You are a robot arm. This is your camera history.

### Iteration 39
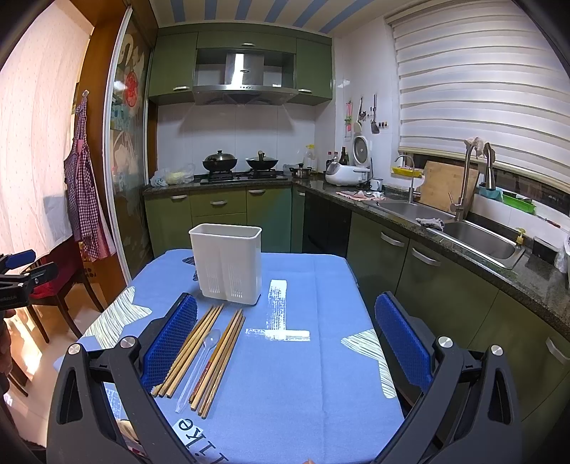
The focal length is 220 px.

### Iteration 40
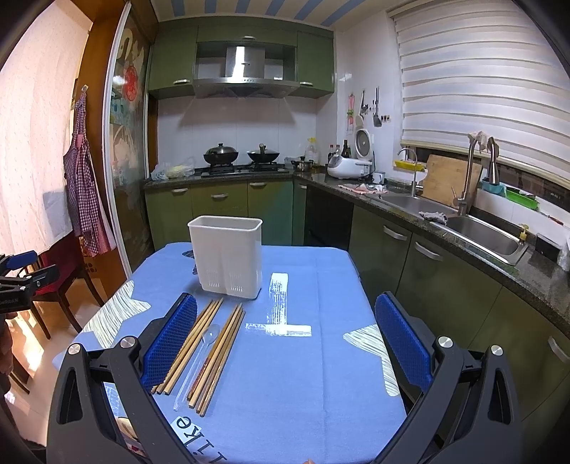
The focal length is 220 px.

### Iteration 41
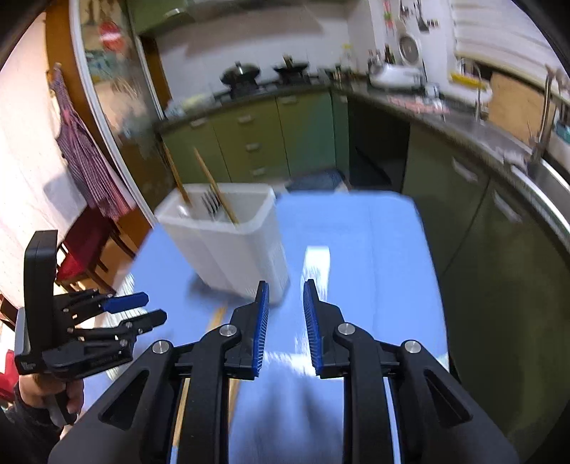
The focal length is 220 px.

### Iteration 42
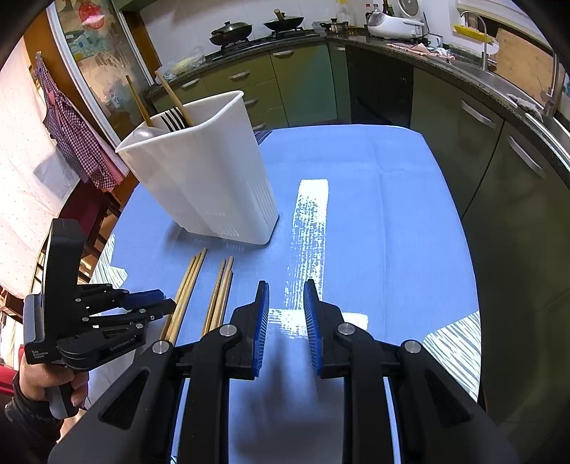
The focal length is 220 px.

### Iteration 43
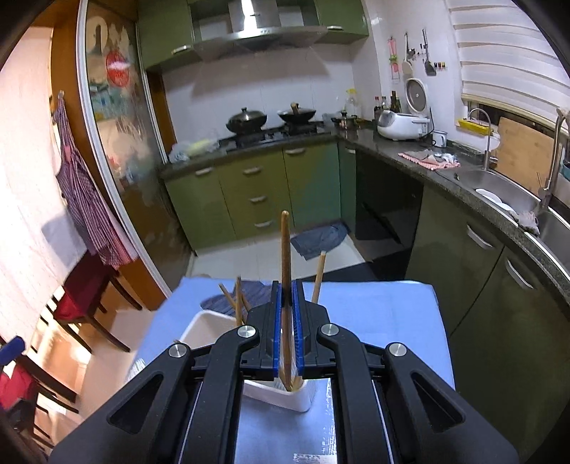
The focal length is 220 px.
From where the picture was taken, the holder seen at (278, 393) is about sixteen centimetres away.
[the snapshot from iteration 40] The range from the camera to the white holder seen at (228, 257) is forty-one centimetres.
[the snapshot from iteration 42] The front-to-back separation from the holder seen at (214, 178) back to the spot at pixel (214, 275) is eight centimetres.
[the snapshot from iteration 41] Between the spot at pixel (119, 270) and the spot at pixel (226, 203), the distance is one hundred seventy-nine centimetres.
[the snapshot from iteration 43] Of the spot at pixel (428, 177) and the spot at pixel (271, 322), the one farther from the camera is the spot at pixel (428, 177).
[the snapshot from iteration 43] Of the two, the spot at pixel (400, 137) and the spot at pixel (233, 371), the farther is the spot at pixel (400, 137).
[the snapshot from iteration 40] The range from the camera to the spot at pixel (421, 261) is sixty-seven centimetres.
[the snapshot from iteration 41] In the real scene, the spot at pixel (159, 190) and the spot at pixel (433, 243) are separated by one hundred fifty-seven centimetres, point to point.
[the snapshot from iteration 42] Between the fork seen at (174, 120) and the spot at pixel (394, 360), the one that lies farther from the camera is the fork seen at (174, 120).
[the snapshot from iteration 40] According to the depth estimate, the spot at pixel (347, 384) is twenty-five centimetres from the camera.
